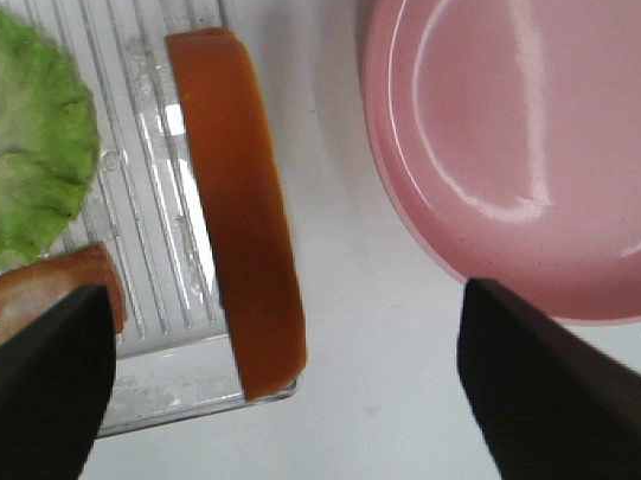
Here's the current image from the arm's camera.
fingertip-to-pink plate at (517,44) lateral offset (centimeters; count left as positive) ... -10.4
